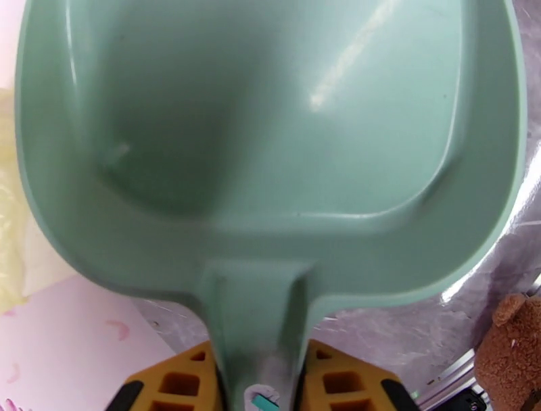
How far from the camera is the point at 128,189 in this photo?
92 mm

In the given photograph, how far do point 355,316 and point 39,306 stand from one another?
582mm

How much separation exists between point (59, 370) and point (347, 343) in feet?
1.626

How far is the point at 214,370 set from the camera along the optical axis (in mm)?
70

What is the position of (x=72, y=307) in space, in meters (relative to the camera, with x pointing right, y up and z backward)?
(-0.402, -0.202, -0.463)

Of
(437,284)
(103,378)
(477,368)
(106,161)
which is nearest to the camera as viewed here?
(437,284)

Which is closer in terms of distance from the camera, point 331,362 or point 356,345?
point 331,362

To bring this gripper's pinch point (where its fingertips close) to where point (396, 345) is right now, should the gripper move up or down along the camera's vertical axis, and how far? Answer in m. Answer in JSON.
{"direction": "down", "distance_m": 0.105}

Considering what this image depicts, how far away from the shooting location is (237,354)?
0.227ft

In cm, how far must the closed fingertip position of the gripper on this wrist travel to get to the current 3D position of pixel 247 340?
2.7

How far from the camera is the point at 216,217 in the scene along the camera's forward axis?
93mm

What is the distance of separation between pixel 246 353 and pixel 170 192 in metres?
0.057

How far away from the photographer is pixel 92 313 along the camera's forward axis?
1.599 feet

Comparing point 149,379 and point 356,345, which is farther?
point 356,345

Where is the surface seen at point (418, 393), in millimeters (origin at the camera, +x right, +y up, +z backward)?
(203, -239, -266)

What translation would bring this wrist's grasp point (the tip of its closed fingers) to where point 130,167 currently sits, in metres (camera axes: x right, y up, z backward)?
(-0.049, 0.064, -0.001)

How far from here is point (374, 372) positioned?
0.216 feet

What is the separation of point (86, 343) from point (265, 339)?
0.550m

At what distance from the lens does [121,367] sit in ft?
1.426

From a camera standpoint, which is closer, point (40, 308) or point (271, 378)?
point (271, 378)

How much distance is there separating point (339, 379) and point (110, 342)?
1.829ft

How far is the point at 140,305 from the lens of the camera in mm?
482

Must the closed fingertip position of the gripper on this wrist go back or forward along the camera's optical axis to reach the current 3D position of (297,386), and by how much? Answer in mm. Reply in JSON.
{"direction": "back", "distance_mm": 20}

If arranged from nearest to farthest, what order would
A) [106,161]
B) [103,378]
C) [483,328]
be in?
[106,161] → [483,328] → [103,378]

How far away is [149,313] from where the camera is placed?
0.472m

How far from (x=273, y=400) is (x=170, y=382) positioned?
40.1cm

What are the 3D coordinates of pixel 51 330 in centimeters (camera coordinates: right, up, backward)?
(-41.8, -23.4, -39.3)
